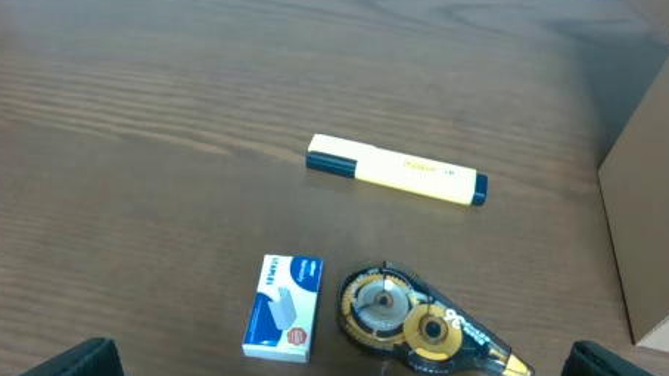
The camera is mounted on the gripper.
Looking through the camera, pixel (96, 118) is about 34.1 centimeters away.
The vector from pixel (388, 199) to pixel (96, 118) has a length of 21.5 centimeters.
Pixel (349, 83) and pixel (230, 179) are 13.8 centimeters apart.
